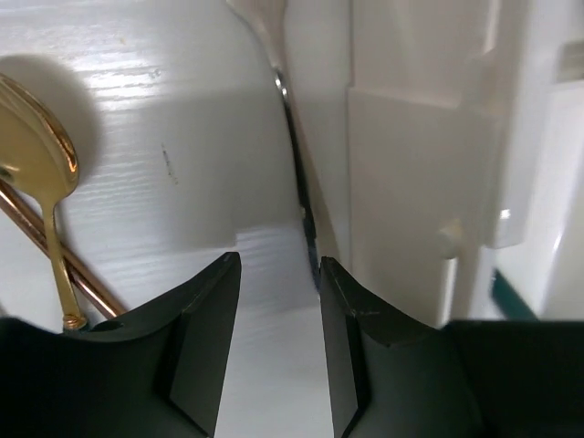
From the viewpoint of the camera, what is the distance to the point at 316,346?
198mm

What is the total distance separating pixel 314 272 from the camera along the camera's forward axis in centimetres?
17.6

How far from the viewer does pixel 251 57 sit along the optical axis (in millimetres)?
130

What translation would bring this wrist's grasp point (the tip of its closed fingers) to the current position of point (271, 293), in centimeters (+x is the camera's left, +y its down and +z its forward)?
(0.4, 1.8, 2.6)

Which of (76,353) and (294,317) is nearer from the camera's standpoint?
(76,353)

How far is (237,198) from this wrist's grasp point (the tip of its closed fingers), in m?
0.03

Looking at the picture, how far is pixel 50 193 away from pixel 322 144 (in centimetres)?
10.3

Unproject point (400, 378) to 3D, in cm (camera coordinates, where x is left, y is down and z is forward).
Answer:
(-1.5, 2.2, 5.0)

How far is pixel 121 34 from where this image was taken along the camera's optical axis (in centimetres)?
11.8

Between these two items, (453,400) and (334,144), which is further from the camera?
(334,144)

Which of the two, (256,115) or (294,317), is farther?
(294,317)

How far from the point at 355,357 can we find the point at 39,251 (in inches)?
5.31

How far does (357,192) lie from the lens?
15.5 cm

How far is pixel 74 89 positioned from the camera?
0.397 ft

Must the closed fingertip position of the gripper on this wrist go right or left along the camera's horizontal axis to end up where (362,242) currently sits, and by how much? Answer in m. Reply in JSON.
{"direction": "right", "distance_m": 0.038}

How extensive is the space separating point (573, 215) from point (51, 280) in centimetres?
26.3

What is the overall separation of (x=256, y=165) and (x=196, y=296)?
6.8 centimetres

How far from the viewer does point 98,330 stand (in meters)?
0.07

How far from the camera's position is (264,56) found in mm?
130

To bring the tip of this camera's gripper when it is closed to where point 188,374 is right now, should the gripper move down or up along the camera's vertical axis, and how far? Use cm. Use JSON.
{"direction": "down", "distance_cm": 1.9}

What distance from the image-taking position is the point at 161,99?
0.422 feet

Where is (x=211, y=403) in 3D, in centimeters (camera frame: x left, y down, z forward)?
(2.4, 5.3, 10.5)

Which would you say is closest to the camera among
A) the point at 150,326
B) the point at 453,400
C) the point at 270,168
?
the point at 453,400

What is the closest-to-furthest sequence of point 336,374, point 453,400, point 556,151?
point 453,400 < point 336,374 < point 556,151

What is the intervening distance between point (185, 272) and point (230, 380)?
7.4cm

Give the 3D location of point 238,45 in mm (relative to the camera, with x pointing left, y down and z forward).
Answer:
(19, -63, 127)

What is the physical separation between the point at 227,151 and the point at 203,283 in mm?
58
